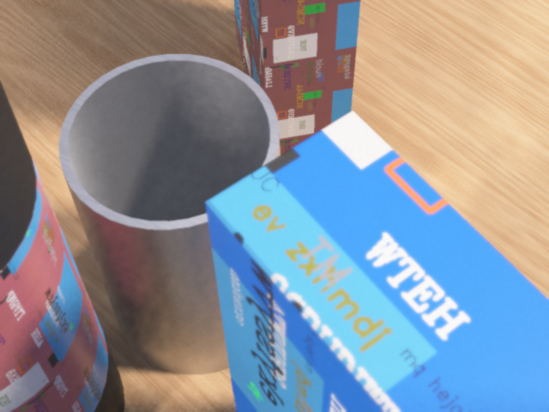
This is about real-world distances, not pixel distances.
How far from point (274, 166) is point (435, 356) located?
2.15 inches

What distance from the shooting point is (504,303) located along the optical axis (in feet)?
0.584

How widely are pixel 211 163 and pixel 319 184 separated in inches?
6.73

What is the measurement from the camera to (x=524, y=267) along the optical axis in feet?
1.292

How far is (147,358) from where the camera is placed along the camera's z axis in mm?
370

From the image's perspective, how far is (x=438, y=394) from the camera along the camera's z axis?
16.8 cm

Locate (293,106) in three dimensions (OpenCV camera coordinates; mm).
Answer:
(8, -44, 396)

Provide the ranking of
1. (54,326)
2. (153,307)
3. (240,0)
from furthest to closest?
(240,0) → (153,307) → (54,326)

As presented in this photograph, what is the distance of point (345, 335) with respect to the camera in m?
0.175

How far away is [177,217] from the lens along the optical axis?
0.394 m

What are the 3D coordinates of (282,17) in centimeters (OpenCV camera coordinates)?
(0.3, -7.3, 35.0)

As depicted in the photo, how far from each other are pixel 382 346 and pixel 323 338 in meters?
0.011

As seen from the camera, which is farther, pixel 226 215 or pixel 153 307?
pixel 153 307

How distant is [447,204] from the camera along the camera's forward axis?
7.52 inches

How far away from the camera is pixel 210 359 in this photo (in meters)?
0.358

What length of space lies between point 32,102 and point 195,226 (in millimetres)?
207

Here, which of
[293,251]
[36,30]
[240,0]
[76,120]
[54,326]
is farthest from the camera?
[36,30]

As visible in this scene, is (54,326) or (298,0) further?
(298,0)

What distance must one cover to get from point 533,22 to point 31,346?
1.078 feet

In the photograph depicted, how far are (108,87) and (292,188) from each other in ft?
0.447

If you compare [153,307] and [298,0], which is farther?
[298,0]

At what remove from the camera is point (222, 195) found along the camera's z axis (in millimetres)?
193

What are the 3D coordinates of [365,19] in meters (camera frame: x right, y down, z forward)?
(0.048, -0.099, 0.477)
